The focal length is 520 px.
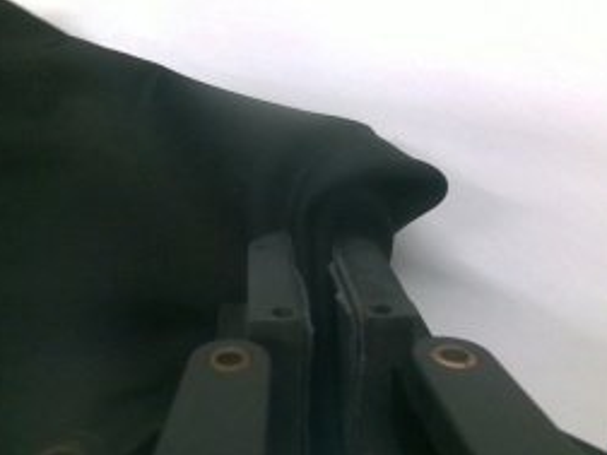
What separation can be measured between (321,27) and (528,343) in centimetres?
11.4

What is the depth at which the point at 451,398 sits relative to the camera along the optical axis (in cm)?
6.3

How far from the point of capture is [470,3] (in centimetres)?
17.0

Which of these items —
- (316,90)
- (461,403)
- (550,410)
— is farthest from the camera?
(316,90)

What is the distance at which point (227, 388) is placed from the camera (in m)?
0.065

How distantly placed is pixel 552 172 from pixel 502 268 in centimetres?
3.1

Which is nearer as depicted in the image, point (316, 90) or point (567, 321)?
point (567, 321)

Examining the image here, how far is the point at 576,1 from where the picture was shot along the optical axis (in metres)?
0.165

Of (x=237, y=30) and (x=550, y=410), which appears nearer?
(x=550, y=410)

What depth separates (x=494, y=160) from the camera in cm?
13.6

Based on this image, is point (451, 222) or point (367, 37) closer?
point (451, 222)

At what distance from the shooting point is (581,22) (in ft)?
0.524

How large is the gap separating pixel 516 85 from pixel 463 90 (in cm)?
1.4

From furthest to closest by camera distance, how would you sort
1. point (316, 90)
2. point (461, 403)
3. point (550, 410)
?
point (316, 90) > point (550, 410) > point (461, 403)

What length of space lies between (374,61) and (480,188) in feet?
0.177

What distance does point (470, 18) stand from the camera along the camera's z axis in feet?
0.544

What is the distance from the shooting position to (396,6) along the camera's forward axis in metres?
0.173

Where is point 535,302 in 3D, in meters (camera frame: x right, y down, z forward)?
(0.049, 0.016, 0.115)

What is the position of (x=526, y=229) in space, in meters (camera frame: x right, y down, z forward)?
(0.051, 0.001, 0.125)

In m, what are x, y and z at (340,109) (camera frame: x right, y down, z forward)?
(0.010, -0.033, 0.151)

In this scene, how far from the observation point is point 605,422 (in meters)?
0.101

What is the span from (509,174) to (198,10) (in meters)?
0.119

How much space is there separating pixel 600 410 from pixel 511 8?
120 millimetres
